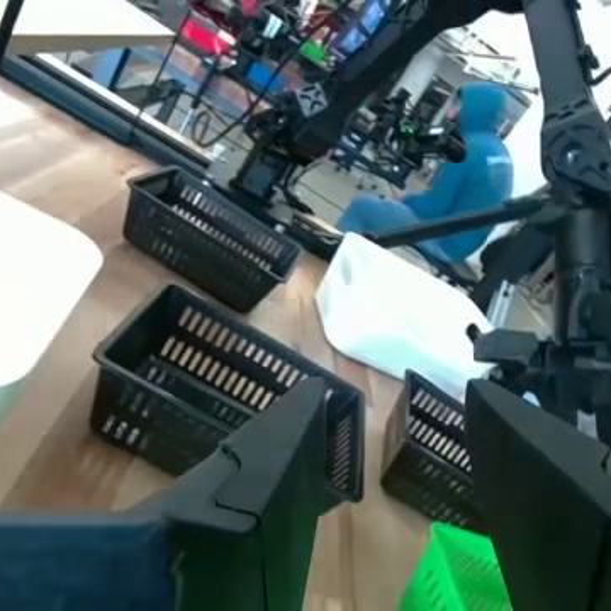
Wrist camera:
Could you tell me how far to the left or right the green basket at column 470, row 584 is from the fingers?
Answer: 5.8 centimetres right
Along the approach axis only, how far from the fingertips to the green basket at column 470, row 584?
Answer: 15.5 centimetres
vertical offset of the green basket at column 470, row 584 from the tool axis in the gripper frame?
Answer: 21.0 centimetres down
